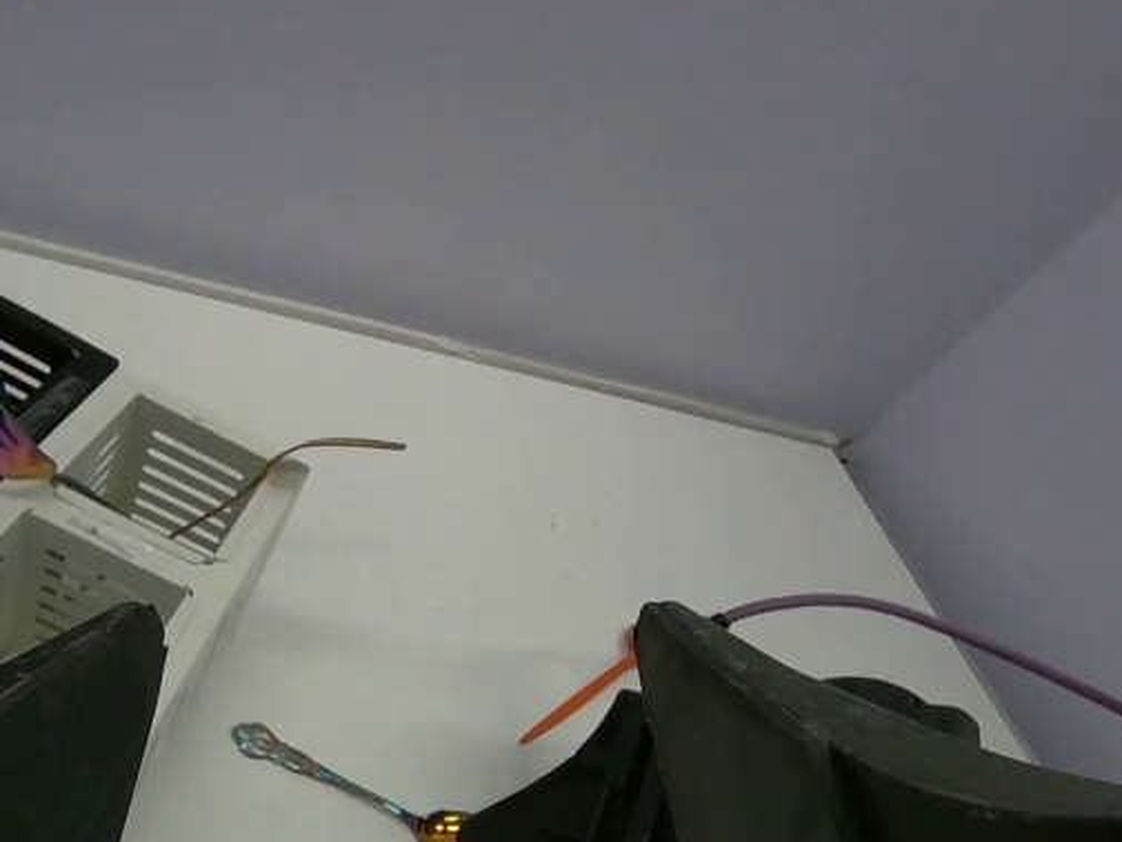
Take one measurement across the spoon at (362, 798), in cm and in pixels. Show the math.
Actual size ≈ 12.8 cm
Endpoints: (236, 743), (456, 840)
Size in pixels = √((456 − 236)² + (840 − 743)²) = 240 px
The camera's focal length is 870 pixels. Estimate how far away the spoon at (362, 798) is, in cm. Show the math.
Depth = focal length × actual size ÷ size in pixels = 870 × 12.8 ÷ 240 = 46.4 cm
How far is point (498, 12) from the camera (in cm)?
61.0
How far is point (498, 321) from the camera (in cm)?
82.6
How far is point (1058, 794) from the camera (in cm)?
6.5
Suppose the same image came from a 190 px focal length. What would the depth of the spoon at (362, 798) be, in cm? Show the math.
Depth = focal length × actual size ÷ size in pixels = 190 × 12.8 ÷ 240 = 10.1 cm
